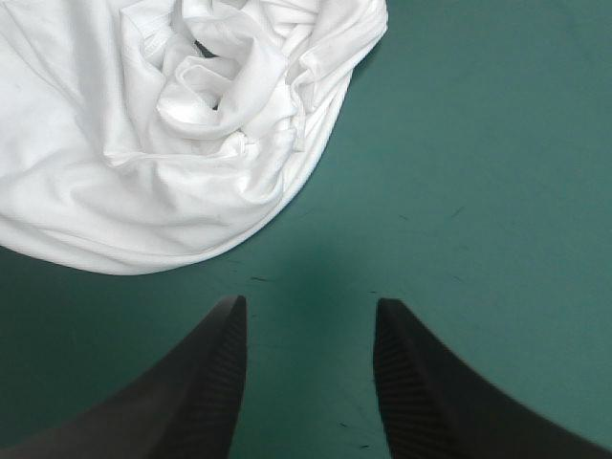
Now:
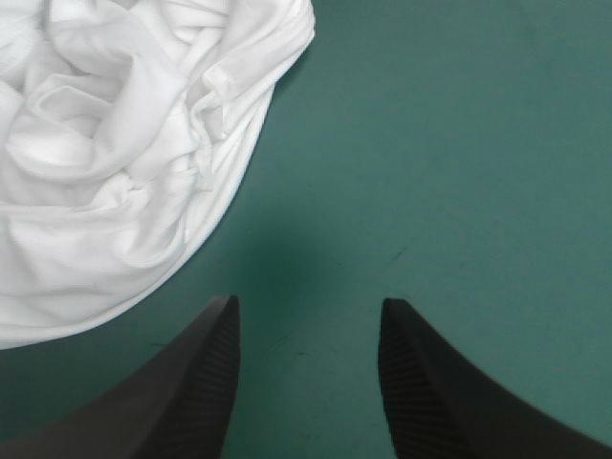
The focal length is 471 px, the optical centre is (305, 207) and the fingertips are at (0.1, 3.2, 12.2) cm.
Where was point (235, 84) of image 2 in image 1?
[324, 66]
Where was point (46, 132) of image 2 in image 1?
[184, 98]
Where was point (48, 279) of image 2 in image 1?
[184, 209]
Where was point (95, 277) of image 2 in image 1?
[219, 209]
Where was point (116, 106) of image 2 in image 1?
[239, 77]
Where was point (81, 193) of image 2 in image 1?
[206, 149]
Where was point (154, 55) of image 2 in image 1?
[265, 41]
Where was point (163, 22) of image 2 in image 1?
[265, 20]
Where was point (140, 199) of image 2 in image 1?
[252, 151]
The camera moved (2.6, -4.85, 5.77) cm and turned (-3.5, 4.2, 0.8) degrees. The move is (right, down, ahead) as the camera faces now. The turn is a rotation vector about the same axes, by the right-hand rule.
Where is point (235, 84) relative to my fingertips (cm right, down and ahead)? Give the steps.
Match in image 1: (324, 66)
Lens distortion: small
With the camera's turn undone = (324, 66) rotated by (3.5, -4.2, -0.8) degrees = (287, 34)
Shift in x = 287 - 235 = 52 px
Pixels from centre = 287 - 305 = -18 px
Depth = (focal length * move right - pixels from centre * move ahead) / shift = (471 * 2.6 - (-18) * 5.77) / 52 = (1224.6 - (-103.86)) / 52 = 1328.46 / 52 = 25.5 cm
Right of the camera = (x - centre x) * depth / focal length = (235 - 305) * 25.5 / 471 = -3.8 cm
Down from the camera = (y - centre y) * depth / focal length = (84 - 207) * 25.5 / 471 = -6.7 cm
Offset = (right, down, depth) - fingertips = (-3.8, -6.7, 25.5) - (0.1, 3.2, 12.2) = (-3.9, -9.9, 13.3) cm
Between the fingers? no
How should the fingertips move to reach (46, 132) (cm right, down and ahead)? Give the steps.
Match in image 1: (184, 98)
Lens distortion: small
With the camera's turn undone = (184, 98) rotated by (3.5, -4.2, -0.8) degrees = (142, 66)
Shift in x = 142 - 46 = 96 px
Pixels from centre = 142 - 305 = -163 px
Depth = (focal length * move right - pixels from centre * move ahead) / shift = (471 * 2.6 - (-163) * 5.77) / 96 = (1224.6 - (-940.51)) / 96 = 2165.11 / 96 = 22.6 cm
Right of the camera: about -12.3 cm
Down from the camera: about -3.5 cm
Offset = (right, down, depth) - fingertips = (-12.3, -3.5, 22.6) - (0.1, 3.2, 12.2) = (-12.4, -6.7, 10.4) cm
Between the fingers? no
